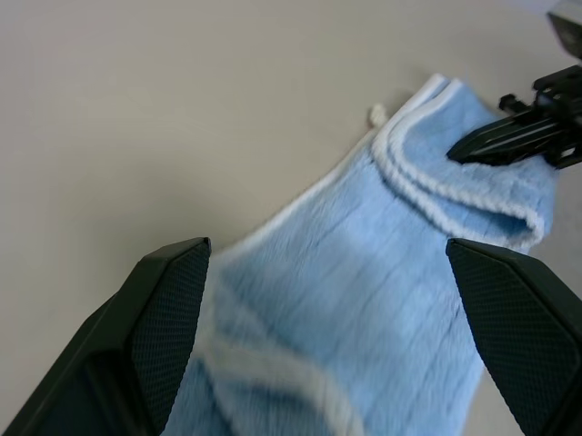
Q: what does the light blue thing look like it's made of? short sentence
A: It looks like soft fabric.
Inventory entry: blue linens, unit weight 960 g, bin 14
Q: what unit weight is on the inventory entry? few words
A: 960 g
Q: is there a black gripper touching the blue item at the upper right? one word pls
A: Yes
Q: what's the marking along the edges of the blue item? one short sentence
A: It has white stitched trim along its edges.
Q: Can you tell how far the spot seen at [376, 113] is from the camera, in inches?
A: 10.0 inches
